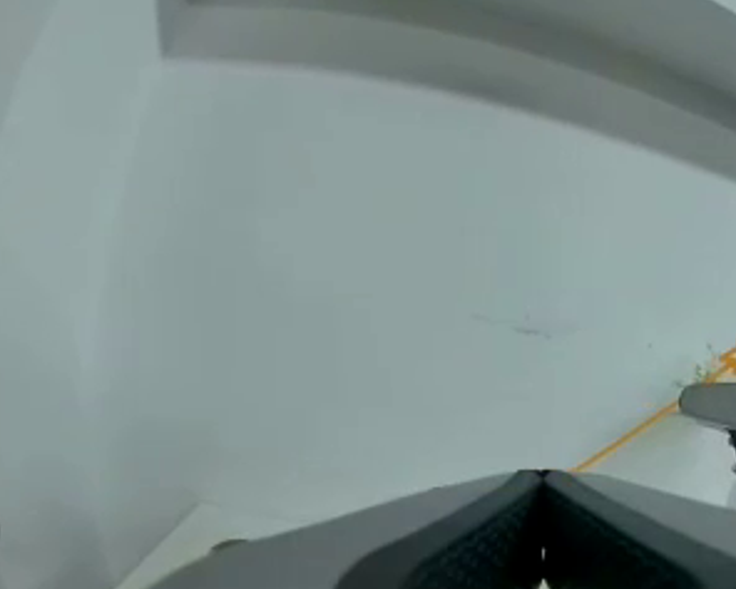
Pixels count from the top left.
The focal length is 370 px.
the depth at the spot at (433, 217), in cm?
About 44.6 centimeters.
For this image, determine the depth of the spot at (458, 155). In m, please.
About 0.443 meters.
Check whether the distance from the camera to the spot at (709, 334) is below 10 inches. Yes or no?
No.
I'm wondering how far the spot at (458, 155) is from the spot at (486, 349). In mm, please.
About 243 millimeters.
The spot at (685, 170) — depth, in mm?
About 389 millimeters.
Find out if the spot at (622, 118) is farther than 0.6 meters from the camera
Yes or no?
No.
